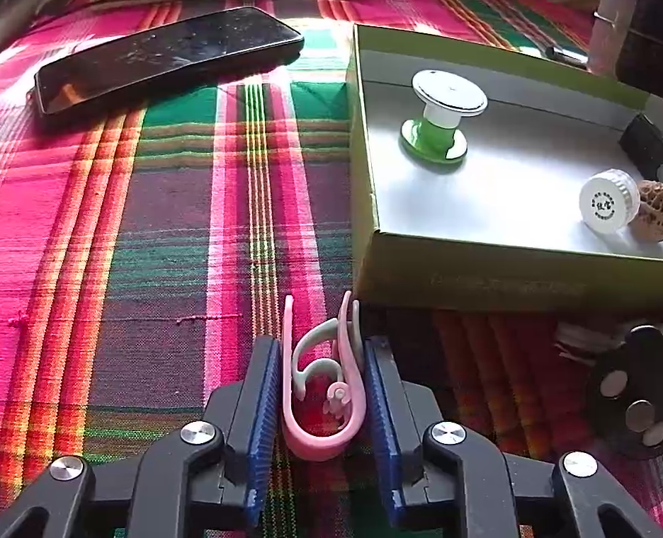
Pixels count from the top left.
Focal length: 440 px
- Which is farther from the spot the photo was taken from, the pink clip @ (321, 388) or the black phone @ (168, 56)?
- The black phone
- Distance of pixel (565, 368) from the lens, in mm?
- 137 mm
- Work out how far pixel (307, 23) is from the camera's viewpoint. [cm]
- 27.8 cm
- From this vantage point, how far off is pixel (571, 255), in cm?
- 11.8 cm
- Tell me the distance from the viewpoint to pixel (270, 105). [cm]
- 20.8 cm
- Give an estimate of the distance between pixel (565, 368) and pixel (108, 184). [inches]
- 7.6 in
